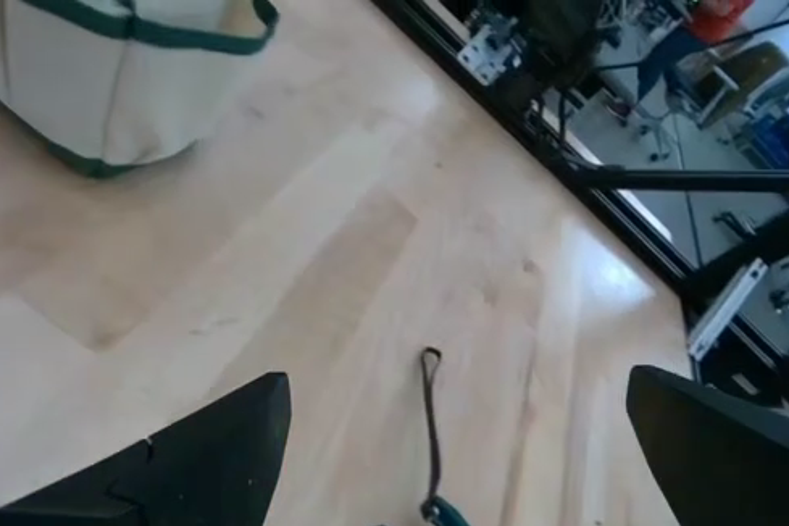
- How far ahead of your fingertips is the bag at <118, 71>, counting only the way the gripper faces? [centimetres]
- approximately 13.9 cm
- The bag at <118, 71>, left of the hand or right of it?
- left
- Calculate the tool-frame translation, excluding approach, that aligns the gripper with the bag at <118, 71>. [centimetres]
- 13.2 cm left, 7.0 cm up
